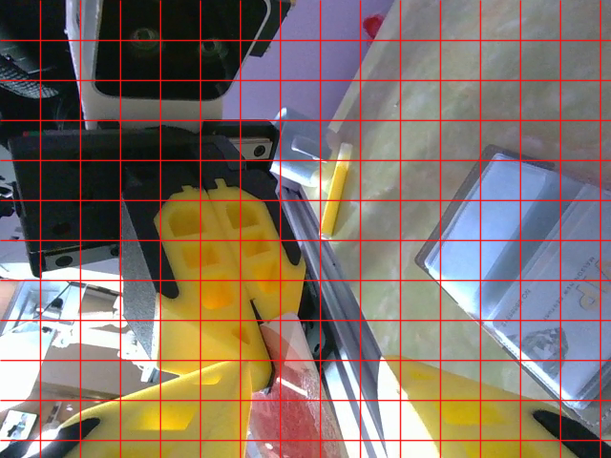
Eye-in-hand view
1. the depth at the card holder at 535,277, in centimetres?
20.0 cm
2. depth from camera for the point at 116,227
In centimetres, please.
14.2 cm
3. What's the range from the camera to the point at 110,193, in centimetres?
12.7 cm
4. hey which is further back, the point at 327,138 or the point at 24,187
The point at 327,138
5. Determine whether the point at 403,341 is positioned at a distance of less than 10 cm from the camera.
Nope
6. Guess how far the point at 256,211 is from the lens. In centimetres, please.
12.9 cm
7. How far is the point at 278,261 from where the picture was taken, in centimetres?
12.4 cm
